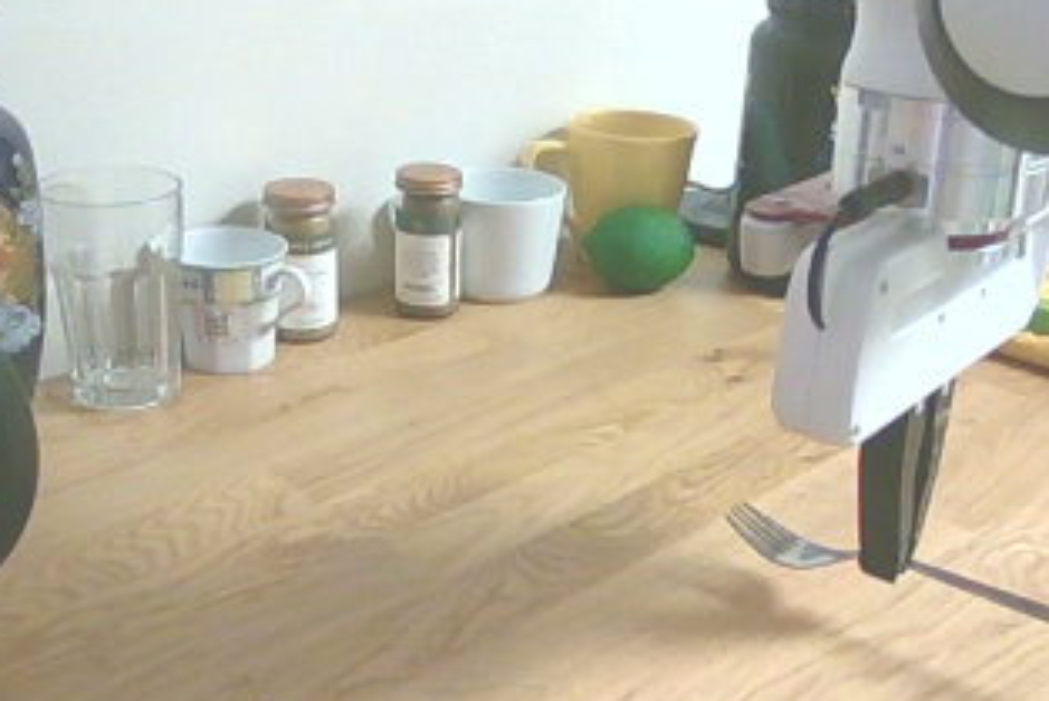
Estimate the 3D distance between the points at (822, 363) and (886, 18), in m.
0.135
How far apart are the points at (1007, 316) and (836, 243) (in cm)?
16.2
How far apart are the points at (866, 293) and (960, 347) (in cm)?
10.6
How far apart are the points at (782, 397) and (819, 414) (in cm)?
1.6
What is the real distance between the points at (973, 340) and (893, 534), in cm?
9.5
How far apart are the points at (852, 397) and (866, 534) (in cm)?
13.8
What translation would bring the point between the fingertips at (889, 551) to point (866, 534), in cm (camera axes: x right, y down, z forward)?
-1.2, -0.8, -0.5
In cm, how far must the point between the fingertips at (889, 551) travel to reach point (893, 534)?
1.8
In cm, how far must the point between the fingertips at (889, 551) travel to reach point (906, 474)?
5.3
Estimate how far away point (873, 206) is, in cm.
49.4
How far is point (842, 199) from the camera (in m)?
0.479
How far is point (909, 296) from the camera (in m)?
0.514
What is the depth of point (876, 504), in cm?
59.5
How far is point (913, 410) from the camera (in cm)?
56.0
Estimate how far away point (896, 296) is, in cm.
50.4
